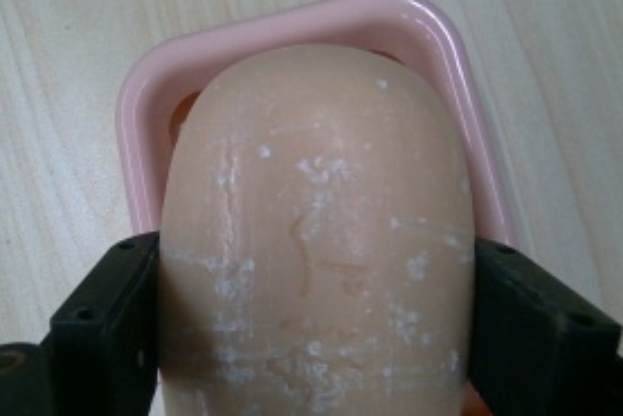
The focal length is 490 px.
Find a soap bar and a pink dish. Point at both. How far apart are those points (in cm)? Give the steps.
Soap bar: pixel (315, 268), depth ~ 6.8 cm
Pink dish: pixel (385, 21), depth ~ 11.3 cm
Difference in the image plane ~ 5.8 cm
Depth difference = 11.3 - 6.8 = 4.5 cm
Distance = sqrt(difference in the image plane**2 + depth difference**2) = sqrt(5.8**2 + 4.5**2) = 7.3 cm
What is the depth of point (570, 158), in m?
0.138
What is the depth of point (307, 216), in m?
0.069
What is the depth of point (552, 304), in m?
0.068
